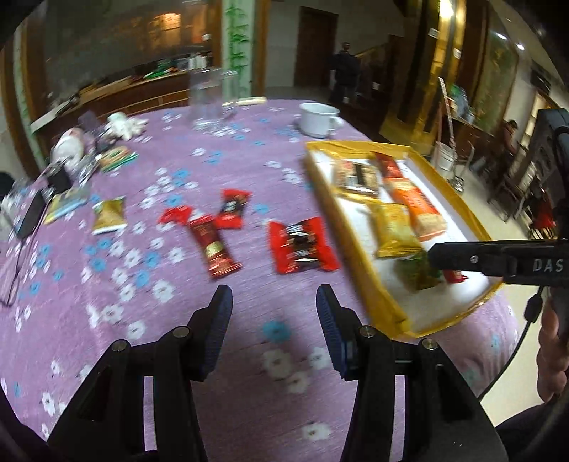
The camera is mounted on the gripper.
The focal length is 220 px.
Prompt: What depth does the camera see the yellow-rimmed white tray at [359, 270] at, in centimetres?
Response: 20.1 cm

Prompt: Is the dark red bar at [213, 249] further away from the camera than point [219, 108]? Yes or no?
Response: No

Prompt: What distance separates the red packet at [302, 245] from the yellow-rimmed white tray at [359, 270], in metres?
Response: 0.066 m

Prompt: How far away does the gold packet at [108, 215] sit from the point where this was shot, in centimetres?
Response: 23.4 cm

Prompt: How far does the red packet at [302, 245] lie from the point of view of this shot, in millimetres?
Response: 231 mm

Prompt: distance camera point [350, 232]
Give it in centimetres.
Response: 21.1 cm

